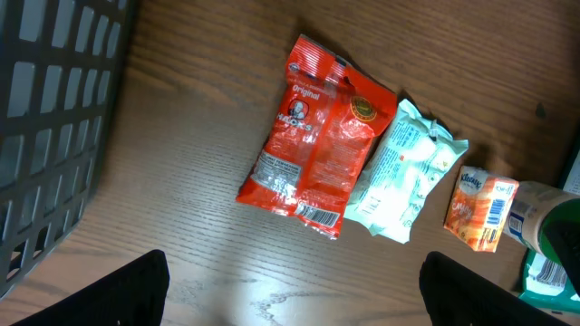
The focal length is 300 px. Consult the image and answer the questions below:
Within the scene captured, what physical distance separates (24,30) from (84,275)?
280 mm

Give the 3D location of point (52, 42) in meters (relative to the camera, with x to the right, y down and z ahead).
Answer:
(-0.122, -0.062, 0.148)

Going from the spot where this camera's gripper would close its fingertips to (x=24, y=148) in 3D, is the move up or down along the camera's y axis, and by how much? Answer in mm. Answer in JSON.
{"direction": "up", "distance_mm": 42}

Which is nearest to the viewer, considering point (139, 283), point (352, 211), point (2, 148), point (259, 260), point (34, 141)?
point (139, 283)

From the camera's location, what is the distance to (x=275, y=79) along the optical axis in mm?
283

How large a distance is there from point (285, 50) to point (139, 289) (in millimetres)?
246

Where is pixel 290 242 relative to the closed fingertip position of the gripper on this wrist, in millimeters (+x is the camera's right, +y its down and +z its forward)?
(-1, 53, 228)

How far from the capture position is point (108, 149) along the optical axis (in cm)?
28.6

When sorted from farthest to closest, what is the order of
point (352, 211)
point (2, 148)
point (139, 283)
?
point (352, 211) > point (2, 148) > point (139, 283)

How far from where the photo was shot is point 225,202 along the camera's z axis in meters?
0.31

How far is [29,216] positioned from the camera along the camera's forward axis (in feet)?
0.58

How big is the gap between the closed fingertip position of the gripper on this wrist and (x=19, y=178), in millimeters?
157

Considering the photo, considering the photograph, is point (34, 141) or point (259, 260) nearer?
point (34, 141)

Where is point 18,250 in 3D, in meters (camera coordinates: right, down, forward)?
(-0.166, 0.053, 0.178)

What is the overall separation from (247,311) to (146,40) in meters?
0.30

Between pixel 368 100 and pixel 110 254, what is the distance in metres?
0.31

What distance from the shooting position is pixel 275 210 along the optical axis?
28.5cm

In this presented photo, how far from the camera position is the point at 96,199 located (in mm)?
296

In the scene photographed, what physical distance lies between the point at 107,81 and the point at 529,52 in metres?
0.40

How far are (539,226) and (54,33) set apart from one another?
0.39 m

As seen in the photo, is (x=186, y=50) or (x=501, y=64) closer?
(x=186, y=50)

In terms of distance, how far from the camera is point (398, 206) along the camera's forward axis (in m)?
0.29

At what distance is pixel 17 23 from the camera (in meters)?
0.12

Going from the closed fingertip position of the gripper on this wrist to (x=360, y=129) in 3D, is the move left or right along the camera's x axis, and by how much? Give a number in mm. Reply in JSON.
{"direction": "right", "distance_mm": 63}

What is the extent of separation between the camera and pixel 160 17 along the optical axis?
263mm

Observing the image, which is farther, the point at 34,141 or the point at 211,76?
the point at 211,76

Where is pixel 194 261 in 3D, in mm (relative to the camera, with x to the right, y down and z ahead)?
(-106, 107, 319)
